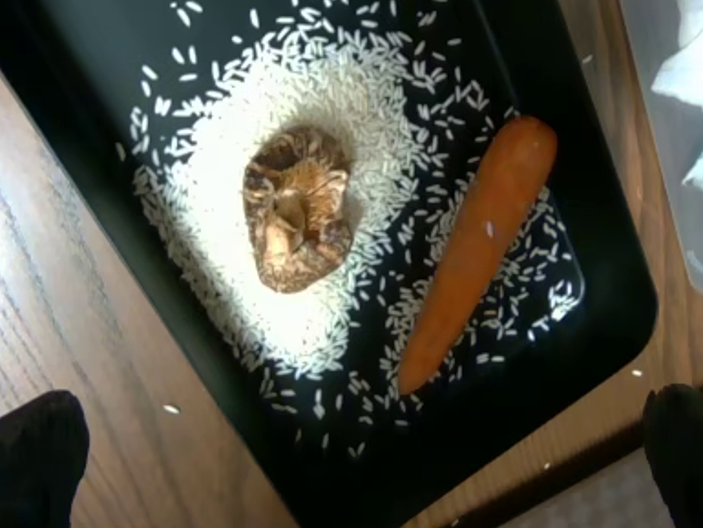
(1) Jaw opening for the carrot?
Solution: around 24mm
(2) What is the length of the carrot at its widest or tallest, whichever is longer?
Solution: around 136mm
(3) Estimate the distance from the camera to the carrot.
Solution: around 252mm
